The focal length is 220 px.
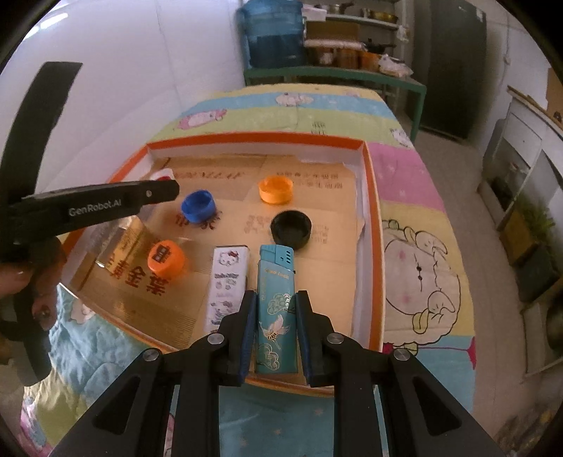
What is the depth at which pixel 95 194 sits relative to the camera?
7.7 centimetres

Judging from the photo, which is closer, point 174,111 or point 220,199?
point 220,199

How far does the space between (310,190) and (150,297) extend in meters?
0.17

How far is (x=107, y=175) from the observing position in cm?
29.1

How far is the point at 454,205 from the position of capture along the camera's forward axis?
883 mm

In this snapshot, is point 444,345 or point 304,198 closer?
point 444,345

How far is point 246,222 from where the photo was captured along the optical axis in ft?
0.59

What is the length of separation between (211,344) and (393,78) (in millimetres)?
1038

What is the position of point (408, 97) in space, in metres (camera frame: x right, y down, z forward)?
(1.263, -1.394, 1.476)

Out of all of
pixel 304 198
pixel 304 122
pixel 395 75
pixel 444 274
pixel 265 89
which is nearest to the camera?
pixel 444 274

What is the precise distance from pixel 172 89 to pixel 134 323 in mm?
536

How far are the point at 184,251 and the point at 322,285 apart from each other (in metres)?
0.11

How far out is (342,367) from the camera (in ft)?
0.20

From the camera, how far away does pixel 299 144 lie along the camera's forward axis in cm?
22.5

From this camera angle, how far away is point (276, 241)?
0.529ft

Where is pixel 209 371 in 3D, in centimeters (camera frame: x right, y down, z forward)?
(-2.2, 4.2, 5.8)

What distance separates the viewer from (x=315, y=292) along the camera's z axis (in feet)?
0.46

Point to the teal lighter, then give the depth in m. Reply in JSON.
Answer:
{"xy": [275, 309], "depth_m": 0.115}
